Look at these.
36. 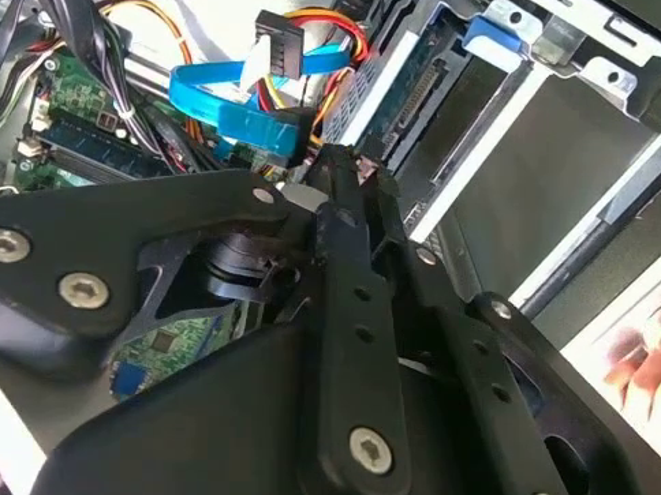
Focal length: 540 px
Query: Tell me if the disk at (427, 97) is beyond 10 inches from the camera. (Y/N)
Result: N.
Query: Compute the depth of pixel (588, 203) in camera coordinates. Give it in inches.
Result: 7.8 inches.
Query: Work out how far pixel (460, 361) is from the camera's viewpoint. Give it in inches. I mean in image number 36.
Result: 3.6 inches.
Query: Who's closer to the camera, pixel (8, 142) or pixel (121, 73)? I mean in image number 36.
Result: Pixel (121, 73).
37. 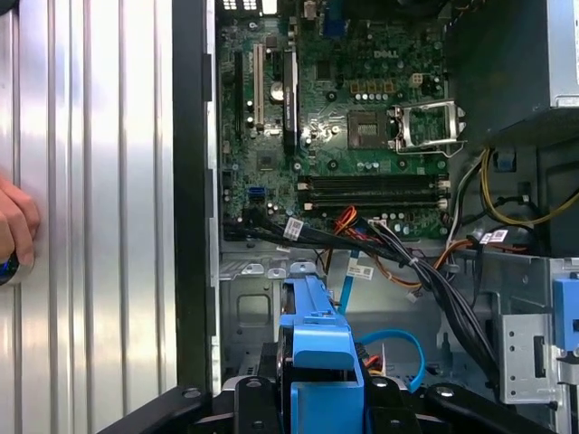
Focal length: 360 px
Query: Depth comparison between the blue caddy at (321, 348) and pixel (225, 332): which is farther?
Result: Pixel (225, 332).
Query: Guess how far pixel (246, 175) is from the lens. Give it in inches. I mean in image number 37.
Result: 15.1 inches.
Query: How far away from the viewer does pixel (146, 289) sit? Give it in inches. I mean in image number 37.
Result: 15.7 inches.
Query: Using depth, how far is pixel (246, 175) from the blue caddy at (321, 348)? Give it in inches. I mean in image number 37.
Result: 11.6 inches.
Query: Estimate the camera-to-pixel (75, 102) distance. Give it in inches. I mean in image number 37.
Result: 15.7 inches.
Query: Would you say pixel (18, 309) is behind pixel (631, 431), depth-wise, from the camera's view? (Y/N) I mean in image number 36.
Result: N.
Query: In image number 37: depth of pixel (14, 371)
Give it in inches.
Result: 15.6 inches.
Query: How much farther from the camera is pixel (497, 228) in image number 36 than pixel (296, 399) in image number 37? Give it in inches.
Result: 6.5 inches.
